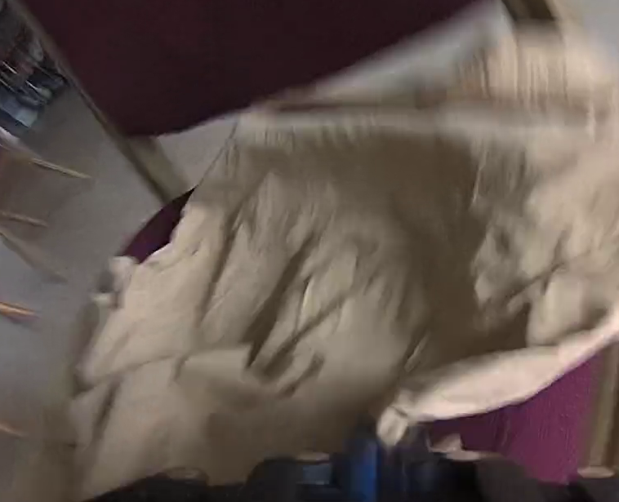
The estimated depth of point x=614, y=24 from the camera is 81 cm.
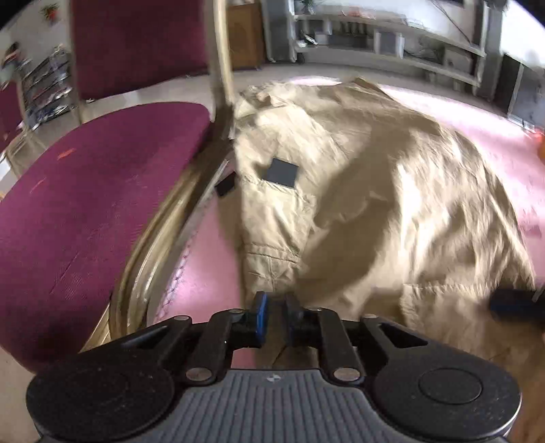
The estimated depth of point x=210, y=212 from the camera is 21 cm.
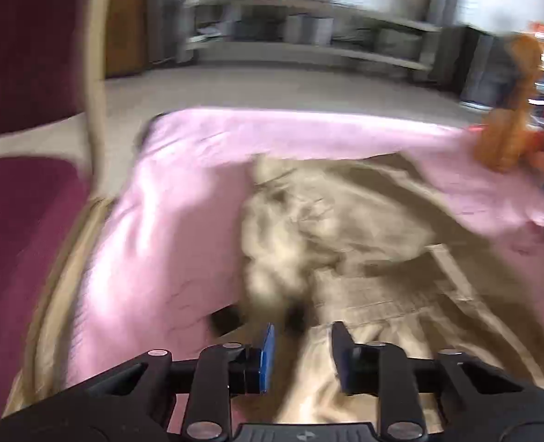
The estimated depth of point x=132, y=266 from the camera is 31 cm.
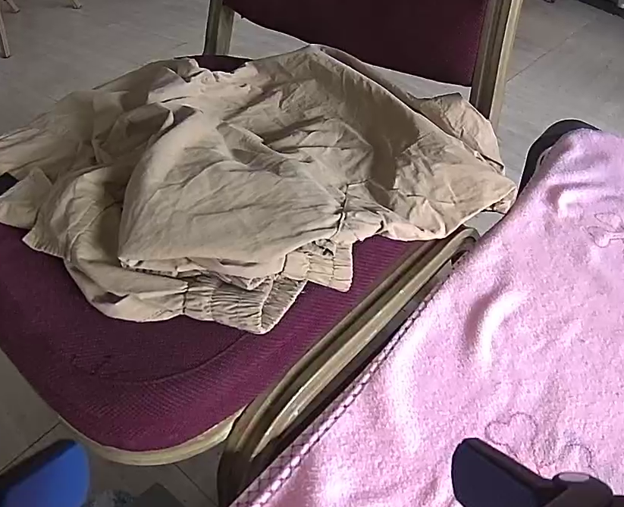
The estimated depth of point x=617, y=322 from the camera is 38 cm.
